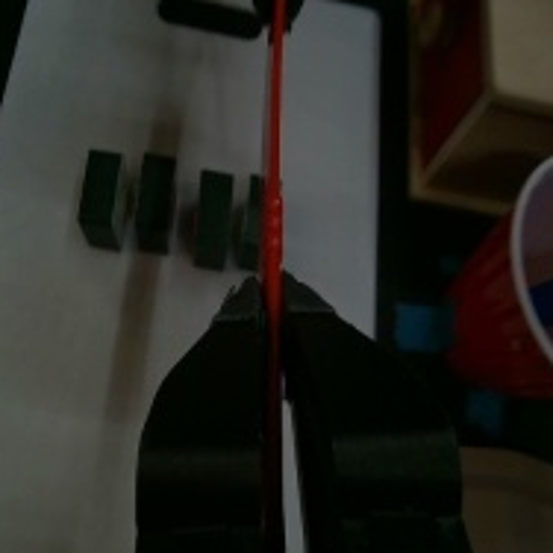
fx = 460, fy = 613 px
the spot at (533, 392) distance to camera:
27 centimeters
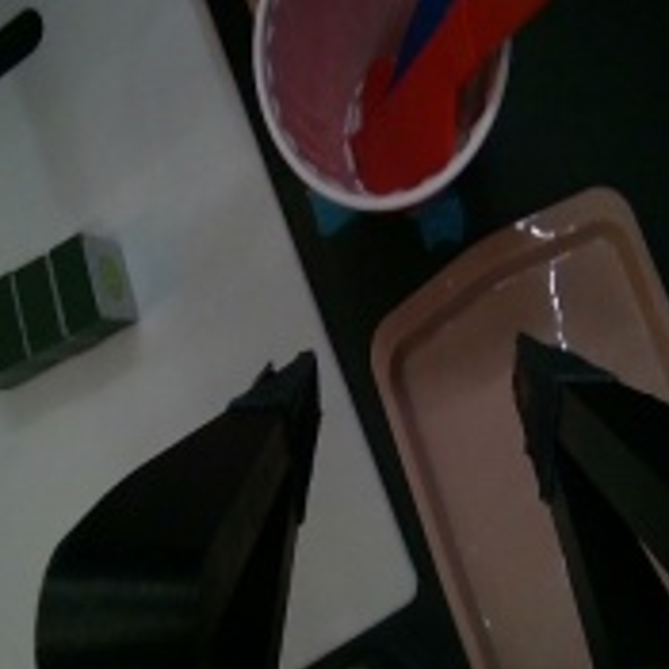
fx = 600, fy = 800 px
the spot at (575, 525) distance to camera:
11 centimeters
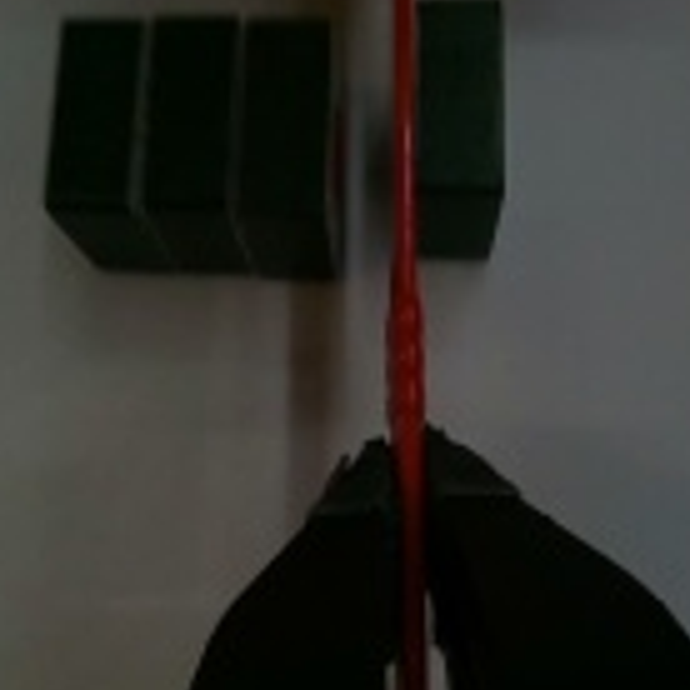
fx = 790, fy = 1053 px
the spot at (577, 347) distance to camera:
22 centimeters
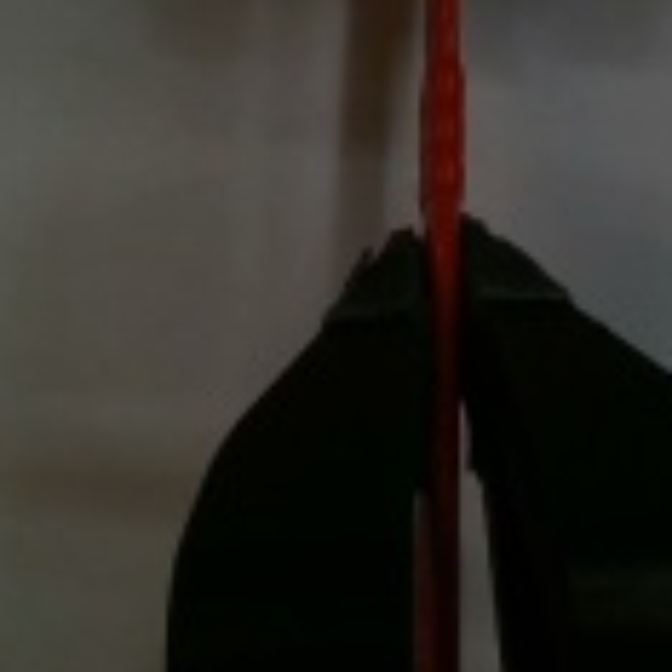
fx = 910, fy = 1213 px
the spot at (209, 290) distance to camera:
20 centimeters
